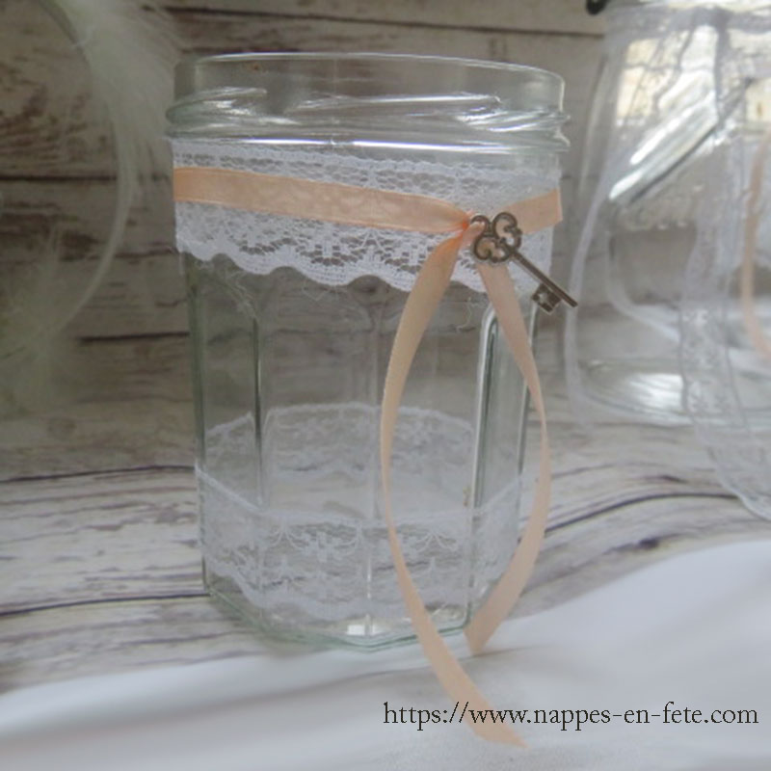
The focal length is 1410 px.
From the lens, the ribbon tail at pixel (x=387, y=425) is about 10.3 in away.
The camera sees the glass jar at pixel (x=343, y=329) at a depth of 12.0 in.
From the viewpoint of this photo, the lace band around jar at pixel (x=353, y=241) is 10.5 in away.
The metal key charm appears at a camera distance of 10.3 in.
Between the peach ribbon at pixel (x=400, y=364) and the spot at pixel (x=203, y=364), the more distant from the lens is the spot at pixel (x=203, y=364).
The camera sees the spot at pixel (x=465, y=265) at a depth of 10.7 in.
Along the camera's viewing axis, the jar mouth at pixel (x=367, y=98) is 10.4 in out.
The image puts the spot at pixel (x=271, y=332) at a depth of 11.9 in.
